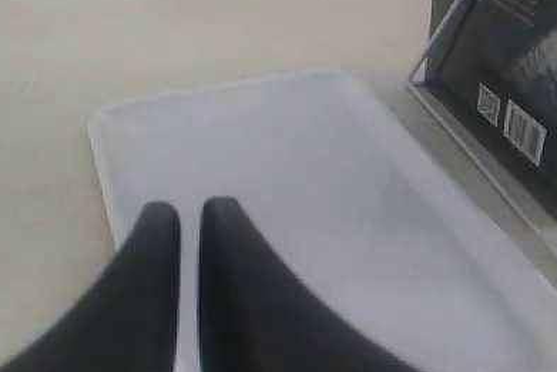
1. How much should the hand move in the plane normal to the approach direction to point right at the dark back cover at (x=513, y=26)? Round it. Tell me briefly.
You'd move 17 centimetres to the right and 3 centimetres down.
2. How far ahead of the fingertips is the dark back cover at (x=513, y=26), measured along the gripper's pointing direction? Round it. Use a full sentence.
The approach-axis offset between the TCP and the dark back cover at (x=513, y=26) is 27 centimetres.
